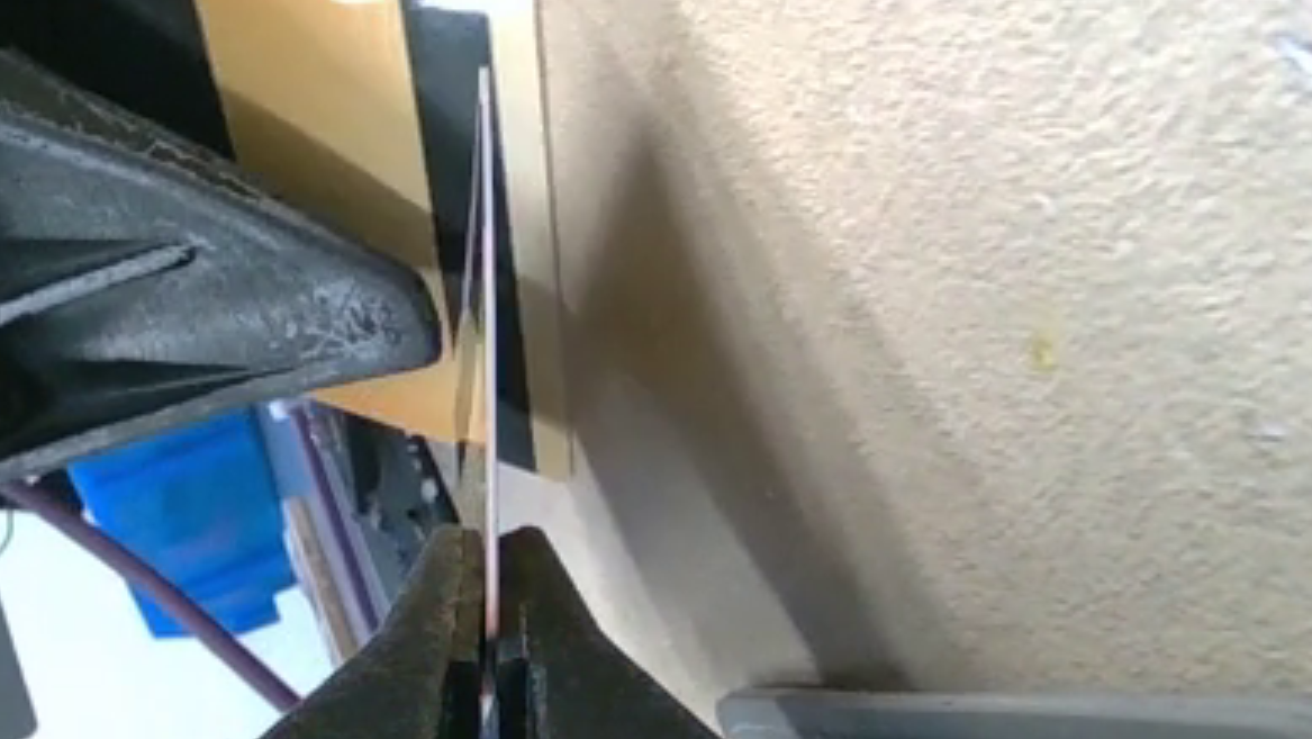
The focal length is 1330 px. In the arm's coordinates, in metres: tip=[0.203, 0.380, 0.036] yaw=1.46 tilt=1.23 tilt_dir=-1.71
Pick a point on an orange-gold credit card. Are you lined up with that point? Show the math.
Orange-gold credit card: pixel (355, 35)
Going straight down, the gripper lands at: (687, 487)
Offset right in the picture ≈ -0.058 m
Offset up in the picture ≈ 0.030 m
Picture right, in the arm's axes = (cos(yaw), sin(yaw)) = (cos(1.46), sin(1.46)) = (0.111, 0.994)
Picture up, in the arm's axes = (-sin(yaw), cos(yaw)) = (-0.994, 0.111)
Move = offset right * picture right + offset up * picture up = -0.058 * (0.111, 0.994) + 0.030 * (-0.994, 0.111) = (-0.036, -0.054) m
New position = tip + move = (0.203, 0.380) + (-0.036, -0.054) = (0.167, 0.326) m
Length of the move = sqrt((-0.036)^2 + (-0.054)^2) = 0.065 m
Lined up (within 0.02 m)? 0.065 >= 0.02, so no
